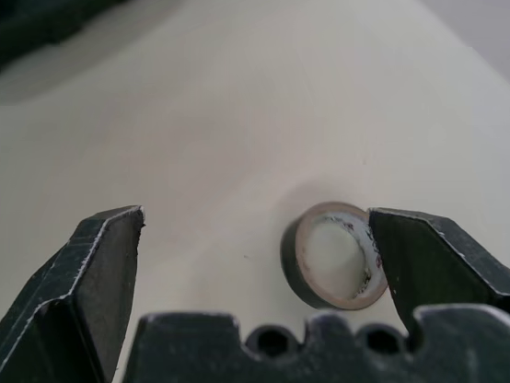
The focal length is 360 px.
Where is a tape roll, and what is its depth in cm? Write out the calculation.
Location: (345, 215)
Edges: (314, 206), (345, 308)
Size in the image = √((345 - 314)² + (308 - 206)²) = 107 px
Actual size ≈ 5.0 cm
Distance from the camera = focal length · actual size / size in the image = 360 · 5.0 / 107 = 16.8 cm
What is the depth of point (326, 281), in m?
0.178
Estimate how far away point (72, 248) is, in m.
0.067
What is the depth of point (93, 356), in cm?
6.3
